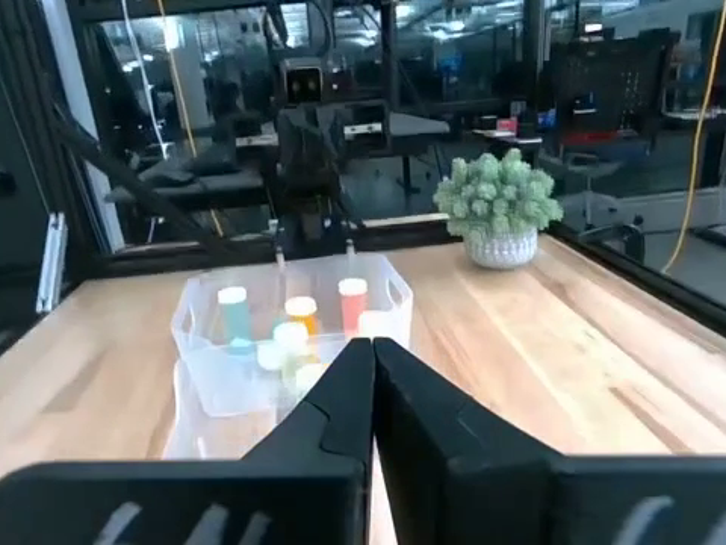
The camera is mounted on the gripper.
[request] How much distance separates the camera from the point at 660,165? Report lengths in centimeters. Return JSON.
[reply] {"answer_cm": 364.4}
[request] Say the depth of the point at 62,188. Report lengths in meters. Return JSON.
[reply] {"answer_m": 0.655}
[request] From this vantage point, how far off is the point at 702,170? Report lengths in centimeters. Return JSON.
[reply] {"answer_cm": 349.3}
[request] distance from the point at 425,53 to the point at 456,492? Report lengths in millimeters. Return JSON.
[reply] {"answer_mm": 3700}
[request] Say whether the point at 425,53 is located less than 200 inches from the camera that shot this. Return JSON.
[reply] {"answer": true}
